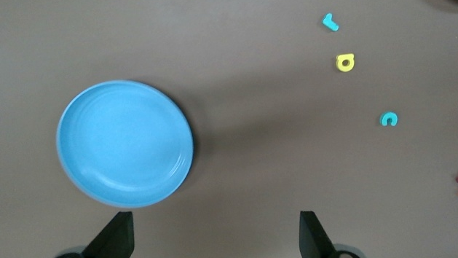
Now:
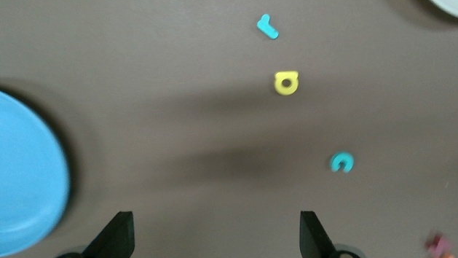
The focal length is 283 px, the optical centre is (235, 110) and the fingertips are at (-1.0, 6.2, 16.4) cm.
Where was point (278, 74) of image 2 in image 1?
[339, 56]
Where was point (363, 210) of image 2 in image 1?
[406, 154]
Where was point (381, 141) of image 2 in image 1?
[418, 101]
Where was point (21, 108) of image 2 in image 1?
[153, 94]
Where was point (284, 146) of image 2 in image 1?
[345, 109]
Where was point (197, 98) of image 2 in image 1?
[279, 78]
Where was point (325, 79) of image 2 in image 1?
[374, 57]
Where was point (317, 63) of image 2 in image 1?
[368, 45]
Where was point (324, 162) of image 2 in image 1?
[375, 119]
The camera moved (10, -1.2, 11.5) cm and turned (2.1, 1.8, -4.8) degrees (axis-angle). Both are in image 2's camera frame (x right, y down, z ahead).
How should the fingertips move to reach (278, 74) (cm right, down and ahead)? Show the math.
Match in image 1: (339, 56)
Lens distortion: small
Corrected for the turn = (339, 56) rotated by (-2.1, -1.8, 4.8) degrees = (332, 76)
Disparity in x = 332 − 278 = 54 px
Pixels from centre = 332 − 235 = 97 px
Depth = (focal length × move right − pixels from centre × move ahead) / disparity = (283 × 10 − 97 × 11.5) / 54 = (2830 − 1115.5) / 54 = 1714.5 / 54 = 31.8 cm
Right of the camera = (x − centre x) × depth / focal length = (278 − 235) × 31.8 / 283 = 4.8 cm
Down from the camera = (y − centre y) × depth / focal length = (74 − 110) × 31.8 / 283 = -4.0 cm
Offset = (right, down, depth) − fingertips = (4.8, -4.0, 31.8) − (-1.0, 6.2, 16.4) = (5.8, -10.2, 15.4) cm
Is that point where the fingertips would close? no
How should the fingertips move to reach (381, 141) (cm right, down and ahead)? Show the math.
Match in image 1: (418, 101)
Lens distortion: small, but the parallax is too slight for a reliable depth
Depth by eye ≈ 33.3 cm
Right of the camera = (x − centre x) × depth / focal length = (381 − 235) × 33.3 / 283 = 17.2 cm
Down from the camera = (y − centre y) × depth / focal length = (141 − 110) × 33.3 / 283 = 3.6 cm
Offset = (right, down, depth) − fingertips = (17.2, 3.6, 33.3) − (-1.0, 6.2, 16.4) = (18.2, -2.6, 16.9) cm
Is that point where the fingertips would close? no
